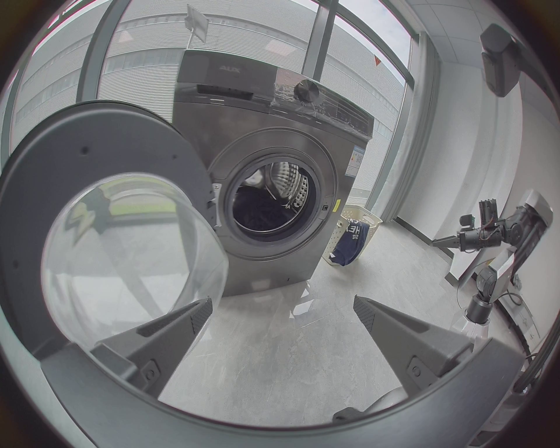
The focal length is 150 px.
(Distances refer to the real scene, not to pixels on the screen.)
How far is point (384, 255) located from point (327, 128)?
1.321 m

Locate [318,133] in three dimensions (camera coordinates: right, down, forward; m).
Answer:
(0.102, -0.249, 0.375)

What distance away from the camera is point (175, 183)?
8.14 inches

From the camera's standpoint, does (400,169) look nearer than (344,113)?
No

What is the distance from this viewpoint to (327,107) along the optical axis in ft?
1.102

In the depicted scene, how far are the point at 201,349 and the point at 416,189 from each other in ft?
8.749

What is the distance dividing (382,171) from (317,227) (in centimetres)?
183.1

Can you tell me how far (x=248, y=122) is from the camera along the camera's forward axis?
0.994 feet

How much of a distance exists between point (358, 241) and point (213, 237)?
77.1cm

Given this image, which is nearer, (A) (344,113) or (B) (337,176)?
(A) (344,113)

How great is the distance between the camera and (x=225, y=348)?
448 millimetres

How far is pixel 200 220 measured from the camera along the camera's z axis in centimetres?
22.7

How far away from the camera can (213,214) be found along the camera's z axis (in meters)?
0.347

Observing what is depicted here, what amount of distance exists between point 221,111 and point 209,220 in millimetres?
247

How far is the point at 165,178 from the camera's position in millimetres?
185

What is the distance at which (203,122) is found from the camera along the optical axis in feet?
0.875

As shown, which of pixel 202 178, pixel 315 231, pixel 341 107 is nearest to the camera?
pixel 202 178

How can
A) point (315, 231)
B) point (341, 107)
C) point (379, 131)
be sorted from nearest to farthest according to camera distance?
point (341, 107), point (315, 231), point (379, 131)

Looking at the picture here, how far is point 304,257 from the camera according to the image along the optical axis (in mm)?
674

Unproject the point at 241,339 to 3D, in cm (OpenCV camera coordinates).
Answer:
(-15.3, 45.0, 49.6)

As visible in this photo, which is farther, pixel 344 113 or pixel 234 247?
pixel 234 247

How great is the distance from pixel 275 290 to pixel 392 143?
2.122 m

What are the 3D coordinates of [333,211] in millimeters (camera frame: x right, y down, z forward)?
(204, -47, 576)
